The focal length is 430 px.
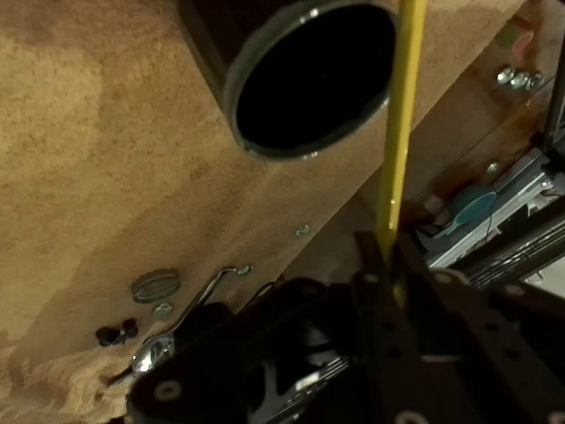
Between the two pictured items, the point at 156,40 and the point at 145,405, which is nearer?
the point at 145,405

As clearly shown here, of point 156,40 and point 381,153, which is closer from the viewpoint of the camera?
point 156,40

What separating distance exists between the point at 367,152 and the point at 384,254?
24.5 cm

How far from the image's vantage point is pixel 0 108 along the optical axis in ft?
0.66

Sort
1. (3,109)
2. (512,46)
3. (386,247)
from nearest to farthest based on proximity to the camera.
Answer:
(386,247)
(3,109)
(512,46)

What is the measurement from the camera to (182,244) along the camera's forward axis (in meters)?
0.37

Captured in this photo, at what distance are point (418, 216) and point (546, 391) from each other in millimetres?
584

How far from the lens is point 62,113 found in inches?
8.59

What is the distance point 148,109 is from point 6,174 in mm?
81

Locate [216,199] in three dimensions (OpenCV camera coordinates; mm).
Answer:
(-51, -9, 338)

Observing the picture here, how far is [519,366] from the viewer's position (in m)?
0.08

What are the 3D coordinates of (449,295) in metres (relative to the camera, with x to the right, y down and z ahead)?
(0.045, 0.023, 0.114)

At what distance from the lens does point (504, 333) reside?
0.305ft

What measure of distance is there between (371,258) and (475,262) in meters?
0.19

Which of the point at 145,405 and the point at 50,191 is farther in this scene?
the point at 50,191

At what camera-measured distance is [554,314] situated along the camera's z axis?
10.6 centimetres

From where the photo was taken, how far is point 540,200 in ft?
2.22

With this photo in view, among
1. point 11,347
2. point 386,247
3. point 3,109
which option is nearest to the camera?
point 386,247

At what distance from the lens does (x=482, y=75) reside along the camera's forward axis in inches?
14.72

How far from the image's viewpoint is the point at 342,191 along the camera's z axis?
1.389ft

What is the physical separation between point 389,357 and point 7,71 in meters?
0.19

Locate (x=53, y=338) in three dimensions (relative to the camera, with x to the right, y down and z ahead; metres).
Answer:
(-0.213, 0.118, 0.411)

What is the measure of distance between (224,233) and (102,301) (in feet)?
0.41
